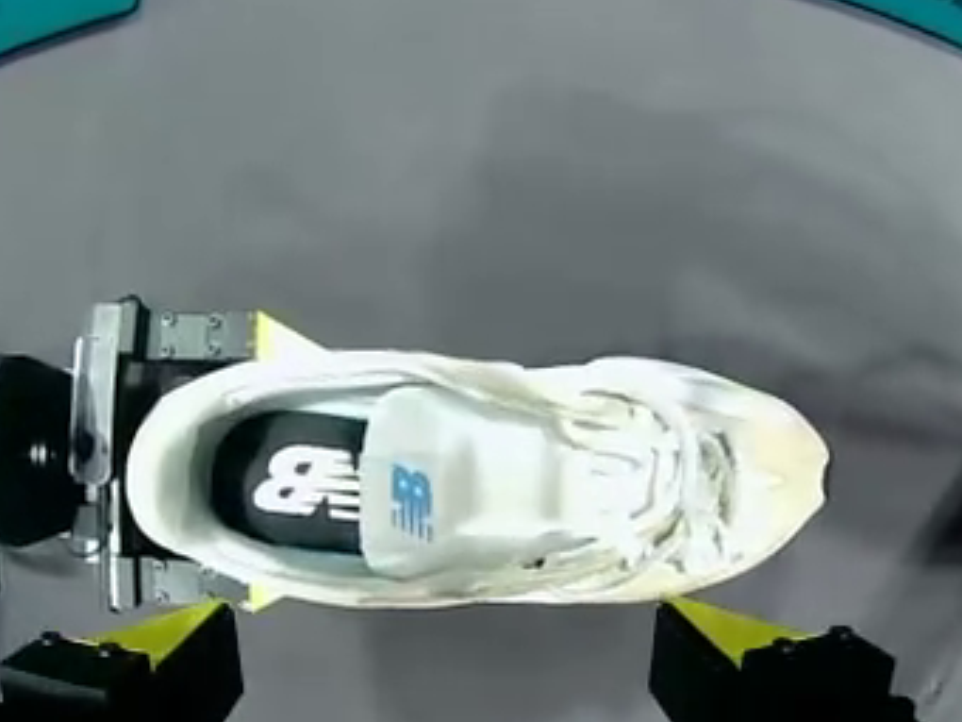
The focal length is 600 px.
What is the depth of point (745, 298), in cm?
28.6
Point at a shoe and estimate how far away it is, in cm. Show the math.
Pixel: (490, 485)
Opposite edges: (471, 604), (481, 364)
Size in the image = √((481 − 471)² + (604 − 364)²) = 240 px
Actual size ≈ 8.1 cm
Distance from the camera = focal length × actual size ÷ size in the image = 600 × 8.1 ÷ 240 = 20.2 cm
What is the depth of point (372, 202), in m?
0.284
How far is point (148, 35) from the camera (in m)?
0.285
